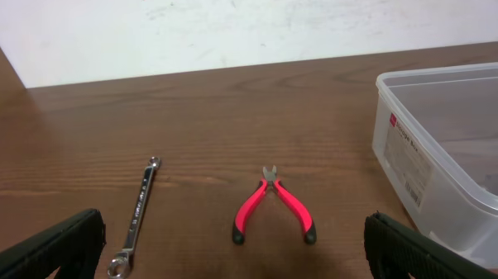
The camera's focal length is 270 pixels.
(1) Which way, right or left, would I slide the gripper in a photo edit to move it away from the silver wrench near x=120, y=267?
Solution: Right.
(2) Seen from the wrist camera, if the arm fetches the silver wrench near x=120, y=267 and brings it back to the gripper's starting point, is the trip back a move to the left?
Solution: No.
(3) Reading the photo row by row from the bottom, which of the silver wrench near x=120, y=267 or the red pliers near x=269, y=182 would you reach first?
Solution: The silver wrench.
